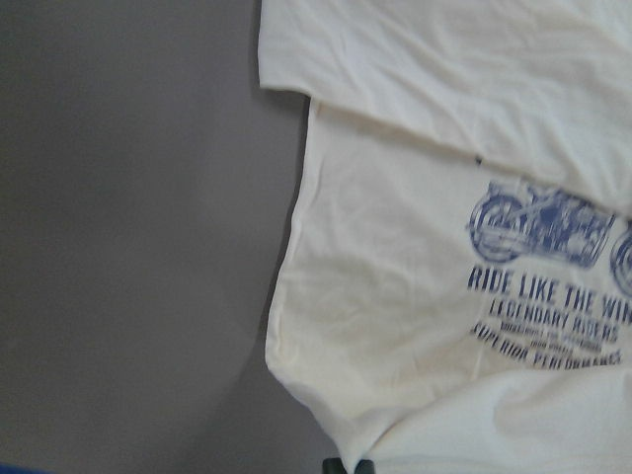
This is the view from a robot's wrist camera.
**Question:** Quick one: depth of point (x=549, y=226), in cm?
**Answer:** I'd estimate 37.1 centimetres.

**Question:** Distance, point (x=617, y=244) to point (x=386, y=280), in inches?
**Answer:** approx 8.0 inches

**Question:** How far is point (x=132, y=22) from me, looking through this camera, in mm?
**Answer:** 313 millimetres.

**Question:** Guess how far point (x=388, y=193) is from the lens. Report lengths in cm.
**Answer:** About 34.1 centimetres from the camera.

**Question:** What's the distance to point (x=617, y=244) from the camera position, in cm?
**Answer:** Looks like 38.3 centimetres.

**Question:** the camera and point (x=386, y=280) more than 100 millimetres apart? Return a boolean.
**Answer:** true

